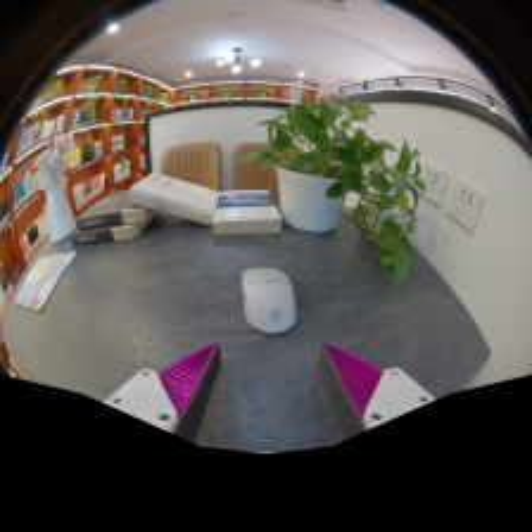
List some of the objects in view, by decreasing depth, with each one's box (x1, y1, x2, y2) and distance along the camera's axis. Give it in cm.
- potted green plant: [256, 86, 271, 100]; 326.9 cm
- potted green plant: [216, 86, 235, 102]; 318.0 cm
- brown chair: [159, 142, 221, 190]; 114.6 cm
- brown chair: [233, 142, 280, 202]; 98.0 cm
- book: [214, 190, 283, 235]; 43.4 cm
- white vase: [276, 166, 342, 233]; 40.1 cm
- book: [128, 173, 218, 226]; 39.4 cm
- book: [71, 211, 157, 245]; 37.9 cm
- book: [76, 190, 154, 230]; 37.4 cm
- potted green plant: [240, 100, 425, 290]; 30.3 cm
- white computer mouse: [242, 268, 297, 335]; 23.3 cm

